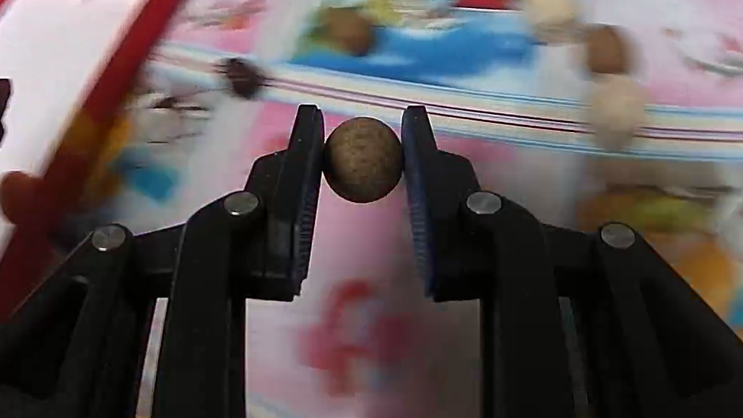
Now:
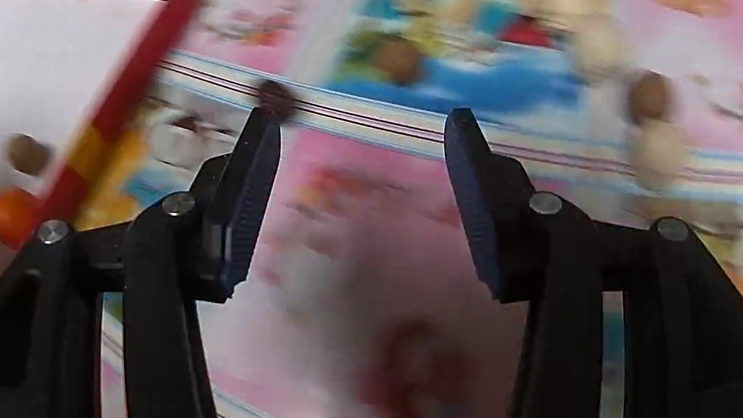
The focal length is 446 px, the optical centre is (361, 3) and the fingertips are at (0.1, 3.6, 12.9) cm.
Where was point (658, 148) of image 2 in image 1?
[620, 105]
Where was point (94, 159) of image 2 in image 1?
[86, 141]
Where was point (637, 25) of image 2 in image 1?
out of view
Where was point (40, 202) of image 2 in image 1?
[36, 180]
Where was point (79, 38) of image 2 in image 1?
[77, 38]
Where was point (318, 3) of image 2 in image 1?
out of view
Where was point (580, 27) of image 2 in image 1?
out of view
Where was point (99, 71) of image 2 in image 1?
[90, 63]
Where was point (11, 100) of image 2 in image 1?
[19, 99]
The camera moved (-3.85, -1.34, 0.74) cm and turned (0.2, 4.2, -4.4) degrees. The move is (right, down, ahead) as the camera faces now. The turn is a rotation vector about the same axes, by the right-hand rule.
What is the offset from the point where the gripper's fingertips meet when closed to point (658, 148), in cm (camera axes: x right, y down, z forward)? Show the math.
In image 1: (620, 105)
Lens distortion: too large to triangulate
Depth: about 13.8 cm
Right of the camera: about 11.5 cm
Down from the camera: about 5.6 cm
From the fingertips = (right, down, depth) - fingertips = (11.5, 5.6, 13.8) - (0.1, 3.6, 12.9) = (11.4, 2.0, 0.9) cm
Would the fingertips close on that exact spot? no
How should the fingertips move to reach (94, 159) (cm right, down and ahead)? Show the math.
In image 1: (86, 141)
Lens distortion: too large to triangulate
Depth: about 18.9 cm
Right of the camera: about -13.8 cm
Down from the camera: about 8.0 cm
From the fingertips = (right, down, depth) - fingertips = (-13.8, 8.0, 18.9) - (0.1, 3.6, 12.9) = (-13.9, 4.4, 6.0) cm
Would the fingertips close on that exact spot? no
